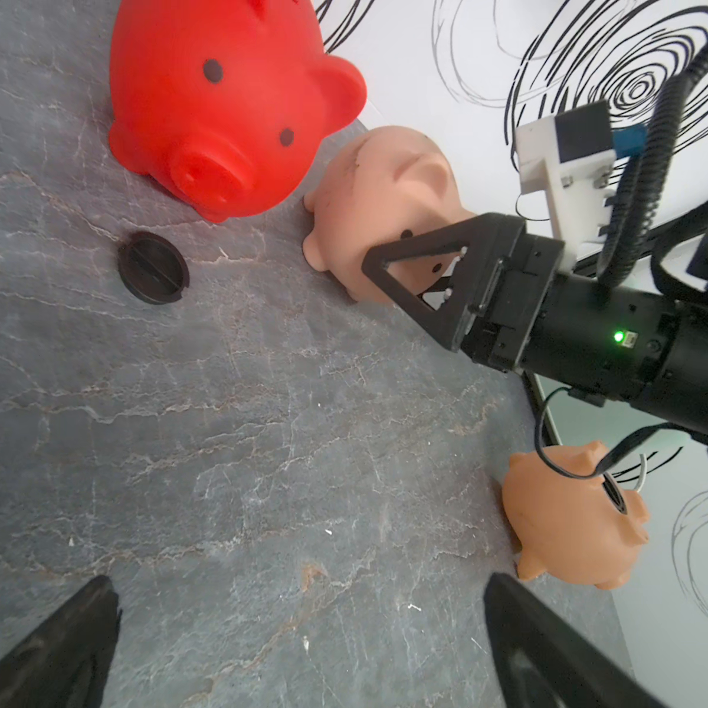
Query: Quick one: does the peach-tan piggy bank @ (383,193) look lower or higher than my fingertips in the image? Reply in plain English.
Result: The peach-tan piggy bank @ (383,193) is higher in the image.
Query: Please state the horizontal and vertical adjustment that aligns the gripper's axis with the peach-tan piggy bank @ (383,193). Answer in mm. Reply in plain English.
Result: The sideways and vertical offset from the gripper's axis to the peach-tan piggy bank @ (383,193) is 53 mm right and 62 mm up.
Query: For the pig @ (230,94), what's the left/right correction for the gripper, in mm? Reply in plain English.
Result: Taken left-right from the claw, the pig @ (230,94) is located 27 mm left.
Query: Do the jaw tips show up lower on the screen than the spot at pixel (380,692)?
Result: No.
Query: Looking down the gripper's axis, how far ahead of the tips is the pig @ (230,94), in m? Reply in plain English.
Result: The axial distance from the jaws to the pig @ (230,94) is 0.121 m.
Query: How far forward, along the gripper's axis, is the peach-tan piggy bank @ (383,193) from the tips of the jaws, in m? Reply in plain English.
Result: Projected onto the approach axis, the distance from the fingertips to the peach-tan piggy bank @ (383,193) comes to 0.201 m.
